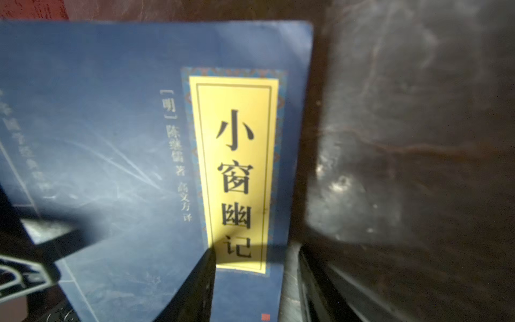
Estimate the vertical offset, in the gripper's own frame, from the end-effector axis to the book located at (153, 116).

It's 6.8 cm up.

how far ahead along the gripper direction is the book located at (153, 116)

0.9 cm forward.

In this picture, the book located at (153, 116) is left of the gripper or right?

Left for the book located at (153, 116).

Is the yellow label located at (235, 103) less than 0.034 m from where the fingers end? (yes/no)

No

